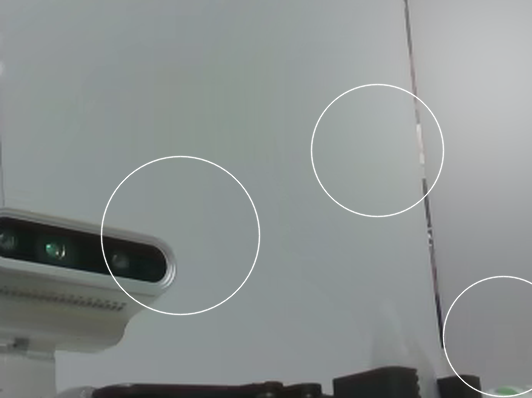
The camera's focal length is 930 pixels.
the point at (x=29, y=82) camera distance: 0.790 m
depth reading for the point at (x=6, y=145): 0.783 m
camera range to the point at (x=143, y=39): 0.823 m
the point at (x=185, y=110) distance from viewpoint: 0.834 m
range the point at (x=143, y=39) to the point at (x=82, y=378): 0.301 m
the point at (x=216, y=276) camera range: 0.839 m
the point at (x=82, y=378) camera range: 0.800 m
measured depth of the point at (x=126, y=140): 0.816 m
